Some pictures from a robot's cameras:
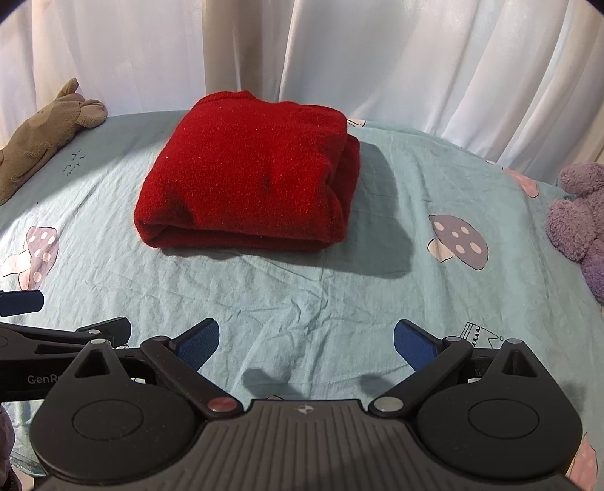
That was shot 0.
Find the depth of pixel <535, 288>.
The camera sees pixel <535, 288> at a depth of 11.6 inches.

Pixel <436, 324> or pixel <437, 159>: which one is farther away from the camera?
Of the two, pixel <436, 324> and pixel <437, 159>, the farther is pixel <437, 159>.

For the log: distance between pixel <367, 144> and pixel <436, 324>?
The estimated distance from pixel <436, 324> to pixel <367, 144> is 12.6 inches.

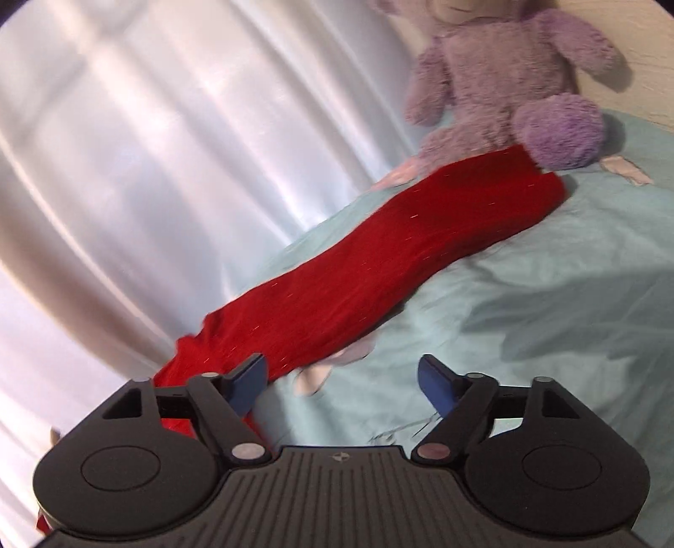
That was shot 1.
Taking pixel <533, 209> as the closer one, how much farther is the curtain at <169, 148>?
Subtracting the depth of pixel <533, 209> from that of the curtain at <169, 148> gives 5.9 inches.

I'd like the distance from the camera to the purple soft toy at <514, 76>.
From the lens, the purple soft toy at <514, 76> is about 10.6 inches away.

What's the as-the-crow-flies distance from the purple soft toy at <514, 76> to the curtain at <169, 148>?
The actual distance between the purple soft toy at <514, 76> and the curtain at <169, 148> is close to 19.7 inches.

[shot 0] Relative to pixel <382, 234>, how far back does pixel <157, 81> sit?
Behind pixel <382, 234>, at a greater camera distance, sits pixel <157, 81>, by 5.1 inches.

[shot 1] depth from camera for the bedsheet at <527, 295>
Measured from the camera, the bedsheet at <527, 295> is 8.6 inches away.

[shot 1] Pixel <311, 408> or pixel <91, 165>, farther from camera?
When pixel <311, 408> and pixel <91, 165> are compared by camera distance, the farther is pixel <91, 165>.

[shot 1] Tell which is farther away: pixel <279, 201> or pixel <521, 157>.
Depth comparison of pixel <279, 201> and pixel <521, 157>: the farther is pixel <279, 201>.

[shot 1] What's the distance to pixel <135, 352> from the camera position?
Relative to the camera, pixel <135, 352> sits at a depth of 21.4 inches.

